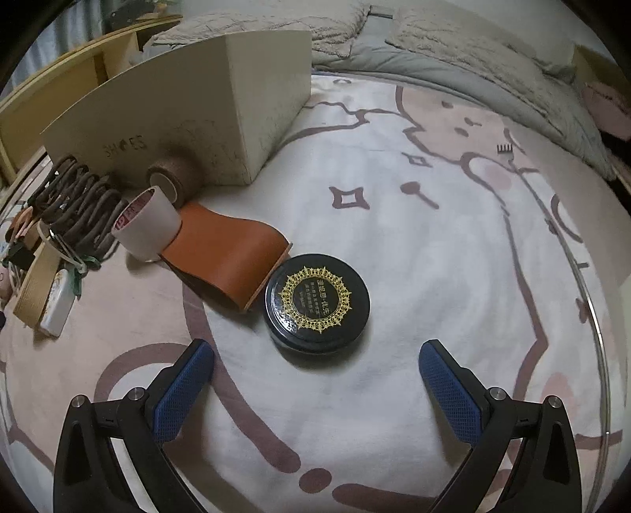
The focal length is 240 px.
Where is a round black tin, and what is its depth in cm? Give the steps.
Pixel: (316, 300)
Endpoints: (265, 304), (369, 304)
Span in the image = 369 − 265 = 104 px
True span ≈ 4.6 cm
Depth = focal length × true span / span in the image = 240 × 4.6 / 104 = 10.6 cm
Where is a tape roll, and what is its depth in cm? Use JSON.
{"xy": [150, 221], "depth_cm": 11.4}
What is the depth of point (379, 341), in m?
0.11
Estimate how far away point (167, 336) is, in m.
0.10
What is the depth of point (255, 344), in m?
0.11
